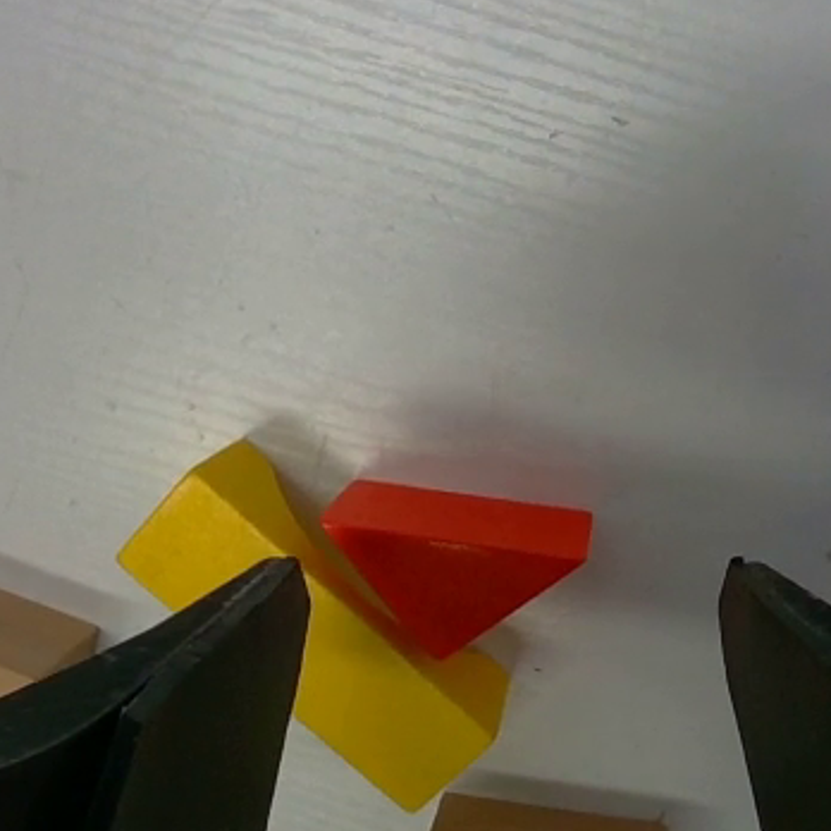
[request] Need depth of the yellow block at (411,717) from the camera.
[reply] 17.4cm
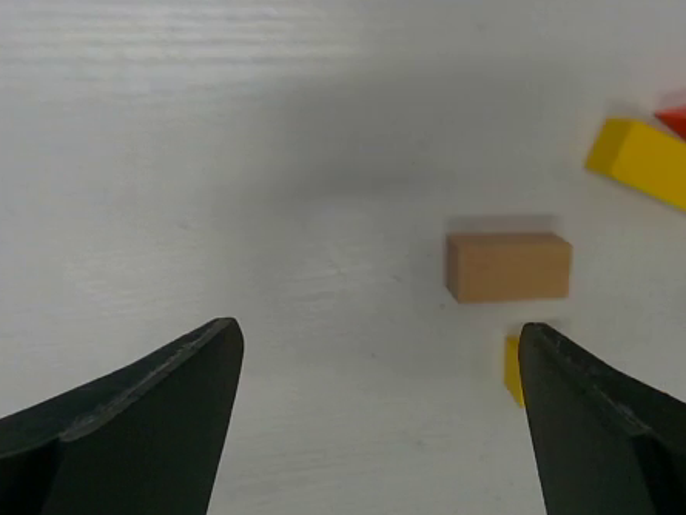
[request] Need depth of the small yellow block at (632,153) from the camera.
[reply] 24.8cm
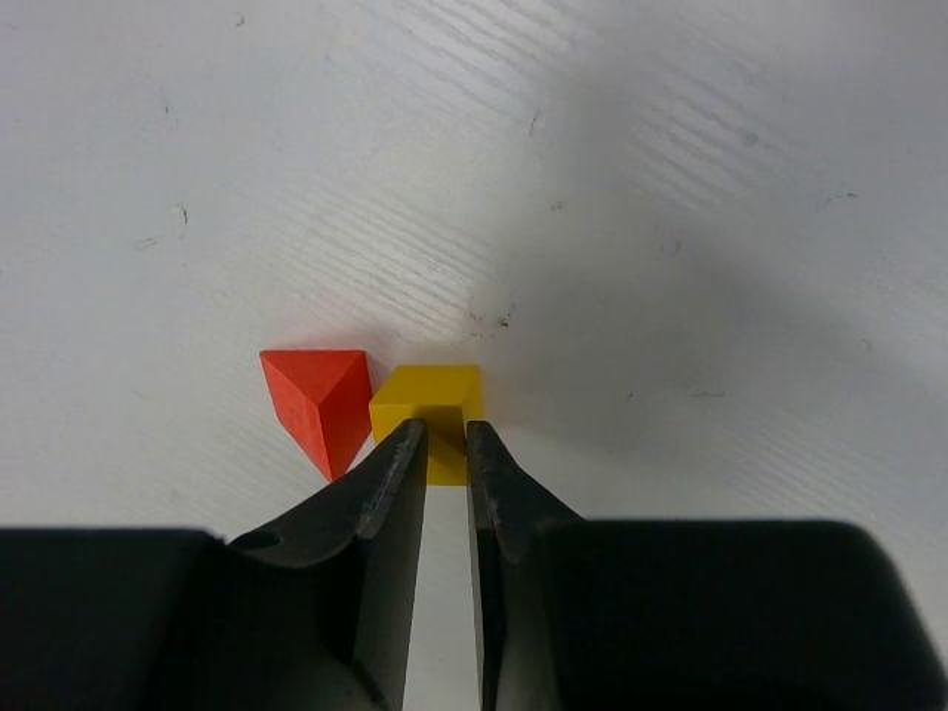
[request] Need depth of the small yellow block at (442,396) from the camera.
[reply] 14.9cm
